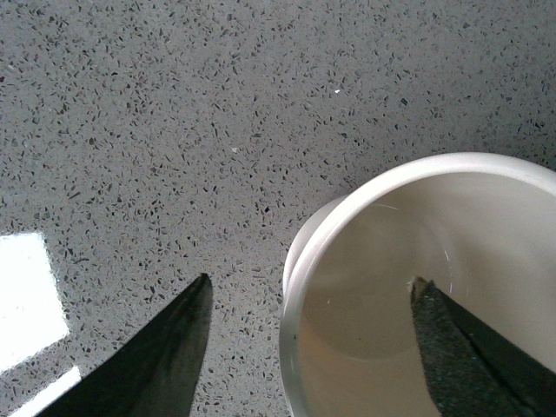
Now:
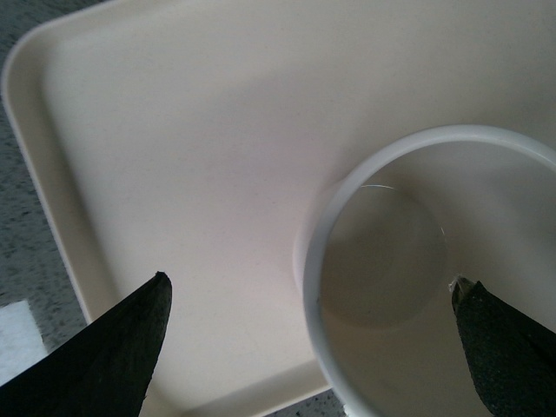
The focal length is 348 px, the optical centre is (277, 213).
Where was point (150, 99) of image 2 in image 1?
out of view
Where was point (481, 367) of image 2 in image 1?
on the gripper
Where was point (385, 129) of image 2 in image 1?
out of view
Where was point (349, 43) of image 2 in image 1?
out of view
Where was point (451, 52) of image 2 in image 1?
out of view
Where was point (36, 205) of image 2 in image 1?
out of view
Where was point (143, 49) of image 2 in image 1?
out of view
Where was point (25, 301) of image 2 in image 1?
out of view
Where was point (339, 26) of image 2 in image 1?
out of view
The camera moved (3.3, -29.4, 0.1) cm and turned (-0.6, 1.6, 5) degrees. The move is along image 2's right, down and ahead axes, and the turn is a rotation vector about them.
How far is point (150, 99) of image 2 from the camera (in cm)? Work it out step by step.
In image 1: out of view, so can't triangulate
Depth ≈ 18.2 cm
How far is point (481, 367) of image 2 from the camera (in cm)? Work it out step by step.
In image 1: it moves with the camera, so can't triangulate
Depth ≈ 8.7 cm
